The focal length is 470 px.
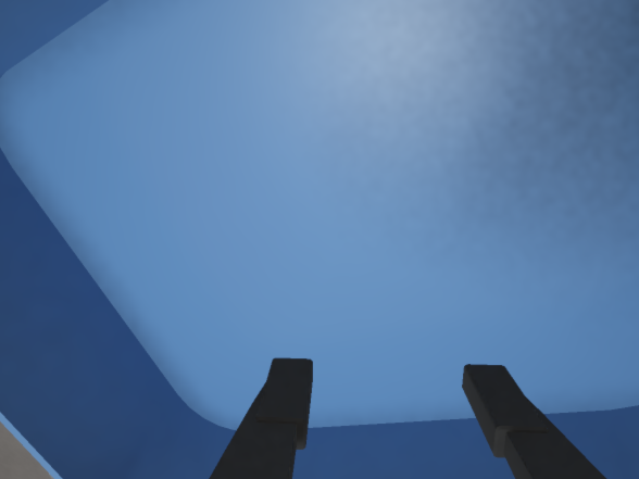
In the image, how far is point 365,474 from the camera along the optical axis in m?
0.26

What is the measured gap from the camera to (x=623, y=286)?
19.3 cm

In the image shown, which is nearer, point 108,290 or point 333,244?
point 333,244

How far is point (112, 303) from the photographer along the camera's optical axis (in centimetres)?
30.1

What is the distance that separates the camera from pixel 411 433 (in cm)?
26.6

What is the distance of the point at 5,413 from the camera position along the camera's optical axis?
0.772 feet

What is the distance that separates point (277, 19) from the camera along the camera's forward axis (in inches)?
7.10

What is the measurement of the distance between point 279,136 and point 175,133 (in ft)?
0.17

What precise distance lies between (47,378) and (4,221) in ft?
0.29

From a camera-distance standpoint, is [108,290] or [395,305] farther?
[108,290]

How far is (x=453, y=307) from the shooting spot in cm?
22.4

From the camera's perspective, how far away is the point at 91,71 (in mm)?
217

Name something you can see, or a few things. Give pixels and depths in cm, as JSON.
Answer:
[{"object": "bin", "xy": [329, 211], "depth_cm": 21.7}]

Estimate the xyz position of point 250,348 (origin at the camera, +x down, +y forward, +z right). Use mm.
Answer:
(65, 283, -41)

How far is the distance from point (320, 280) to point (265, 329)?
0.05m

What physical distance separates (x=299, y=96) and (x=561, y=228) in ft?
0.39

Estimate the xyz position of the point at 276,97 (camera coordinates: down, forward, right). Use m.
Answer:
(-0.060, 0.197, -0.018)
